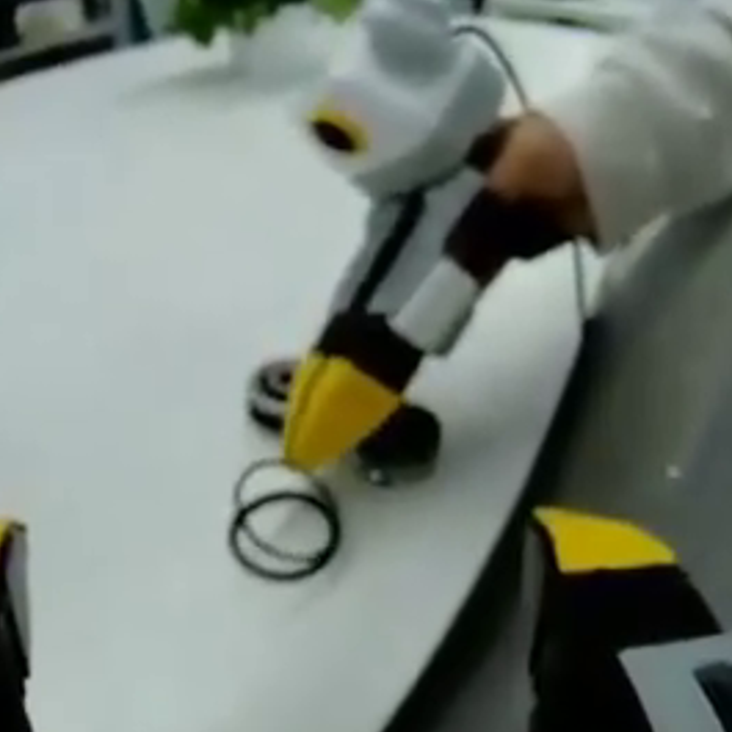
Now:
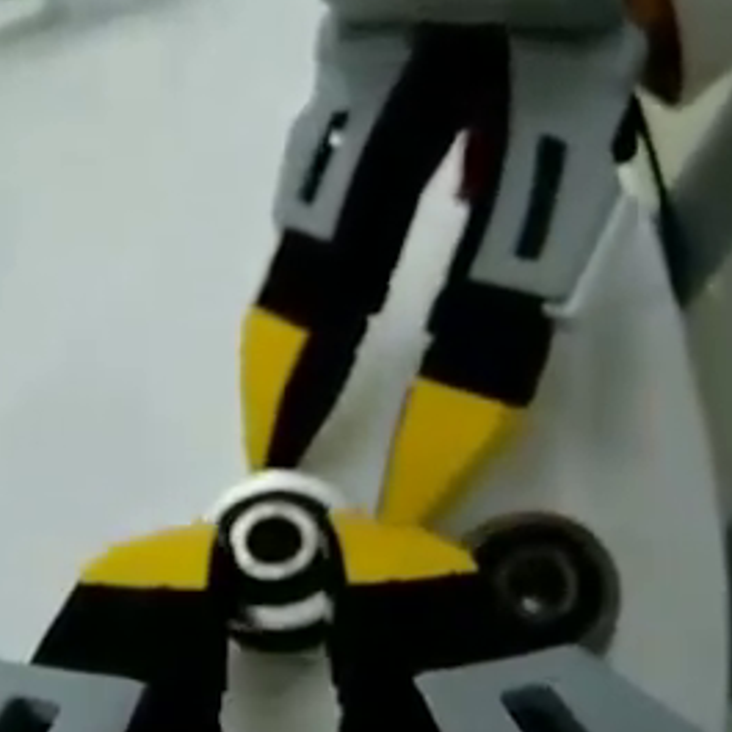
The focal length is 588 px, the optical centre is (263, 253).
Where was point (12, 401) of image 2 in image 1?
[176, 315]
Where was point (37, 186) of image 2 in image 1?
[209, 206]
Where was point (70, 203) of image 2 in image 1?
[230, 221]
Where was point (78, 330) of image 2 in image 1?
[222, 289]
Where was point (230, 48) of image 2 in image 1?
hidden
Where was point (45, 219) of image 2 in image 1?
[212, 227]
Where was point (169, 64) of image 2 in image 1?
hidden
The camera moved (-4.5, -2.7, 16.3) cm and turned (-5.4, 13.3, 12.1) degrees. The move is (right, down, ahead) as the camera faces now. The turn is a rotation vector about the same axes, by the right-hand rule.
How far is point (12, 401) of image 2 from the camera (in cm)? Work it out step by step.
Same point in image 1: (176, 315)
Lens distortion: too large to triangulate
Estimated depth ≈ 18.7 cm
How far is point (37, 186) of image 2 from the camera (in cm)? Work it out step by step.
Same point in image 1: (209, 206)
Lens distortion: too large to triangulate
Estimated depth ≈ 32.1 cm
